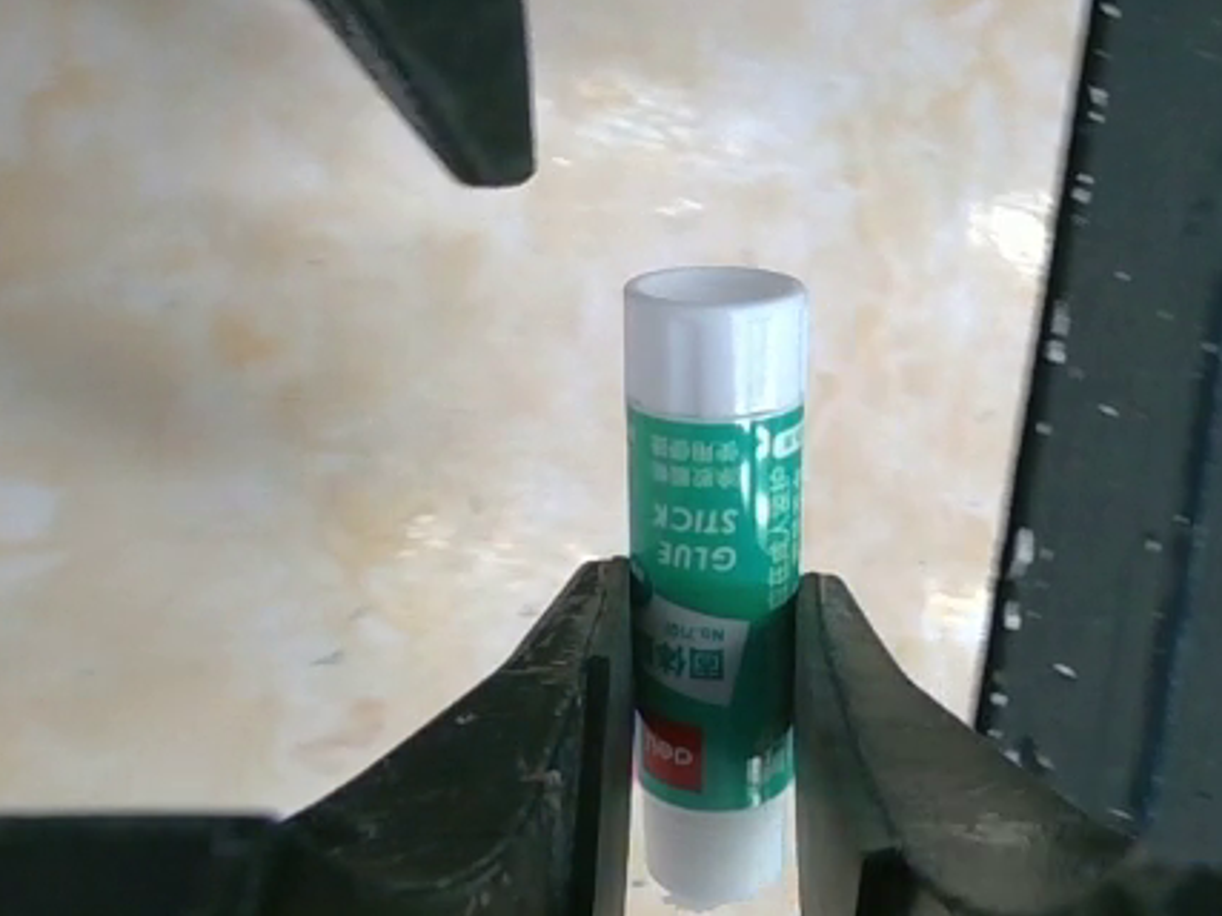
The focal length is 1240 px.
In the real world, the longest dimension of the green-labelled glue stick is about 3 inches.
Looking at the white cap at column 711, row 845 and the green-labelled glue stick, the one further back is the white cap.
